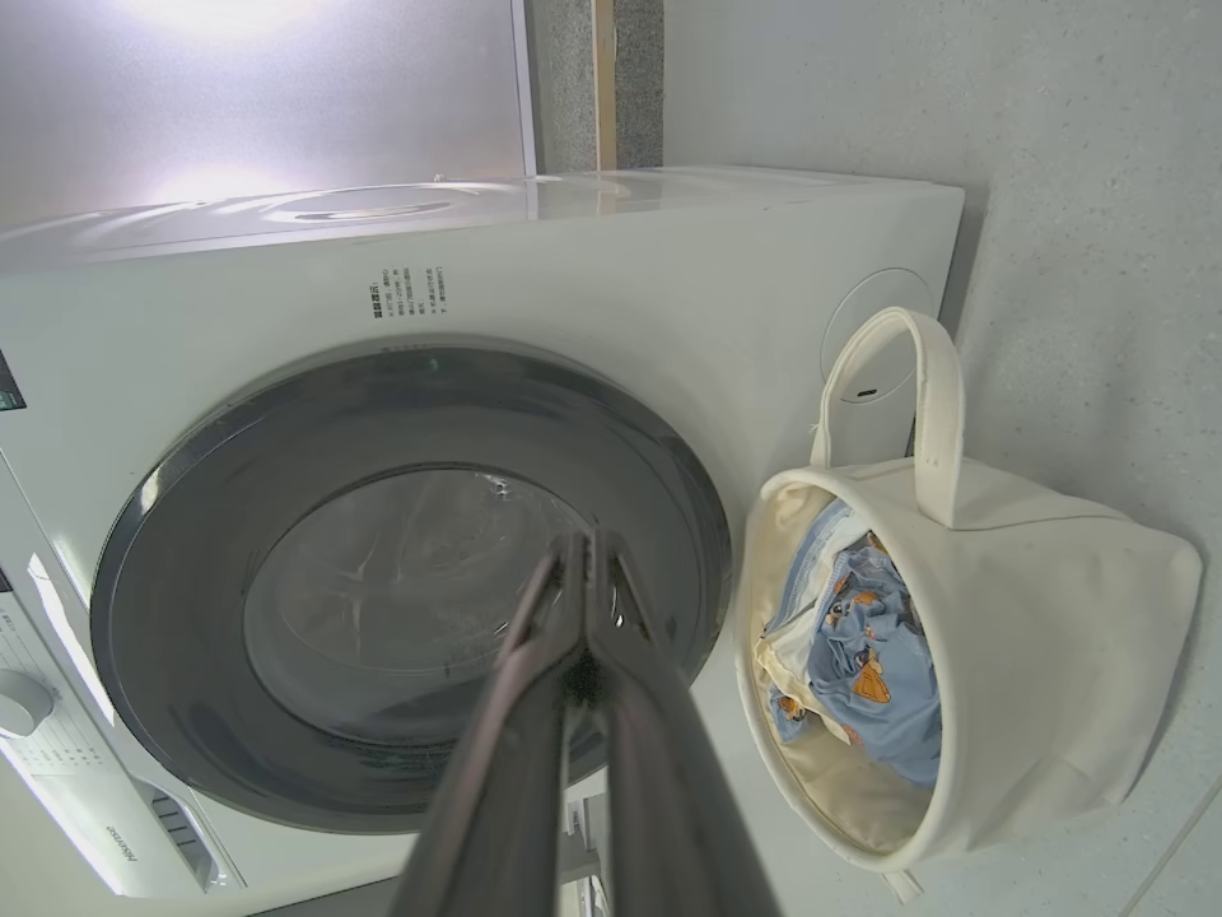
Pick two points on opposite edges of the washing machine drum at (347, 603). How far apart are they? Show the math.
Physical span ≈ 45.2 cm
Endpoints: (128, 724), (669, 427)
Span in pixels = √((669 − 128)² + (724 − 427)²) = 617 px
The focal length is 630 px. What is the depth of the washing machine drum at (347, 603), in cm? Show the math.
Depth = focal length × physical span / span in pixels = 630 × 45.2 / 617 = 46.2 cm
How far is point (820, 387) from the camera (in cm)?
51.7
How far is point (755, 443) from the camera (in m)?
0.522
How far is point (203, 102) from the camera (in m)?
0.979
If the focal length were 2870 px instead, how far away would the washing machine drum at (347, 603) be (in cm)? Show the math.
Depth = focal length × physical span / span in pixels = 2870 × 45.2 / 617 = 210.2 cm
